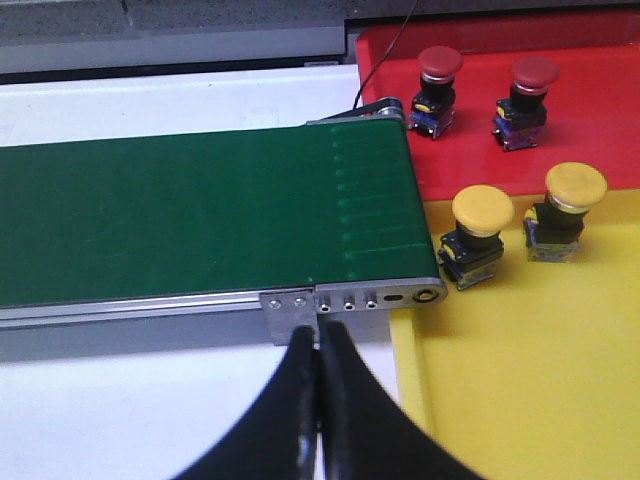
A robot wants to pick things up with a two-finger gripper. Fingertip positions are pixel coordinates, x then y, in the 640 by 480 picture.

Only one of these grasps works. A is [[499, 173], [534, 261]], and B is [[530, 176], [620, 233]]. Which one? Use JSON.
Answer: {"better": "B", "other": "slips"}

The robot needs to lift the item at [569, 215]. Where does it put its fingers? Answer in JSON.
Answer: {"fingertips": [[520, 195], [607, 228]]}

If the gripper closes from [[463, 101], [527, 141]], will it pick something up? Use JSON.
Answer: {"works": false, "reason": "misses"}

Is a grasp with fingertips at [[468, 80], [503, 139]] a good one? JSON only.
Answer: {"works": false, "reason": "misses"}

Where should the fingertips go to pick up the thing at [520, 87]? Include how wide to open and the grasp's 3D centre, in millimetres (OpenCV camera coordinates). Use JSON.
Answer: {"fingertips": [[489, 93], [561, 106]], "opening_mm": 58, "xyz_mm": [176, -108, 418]}

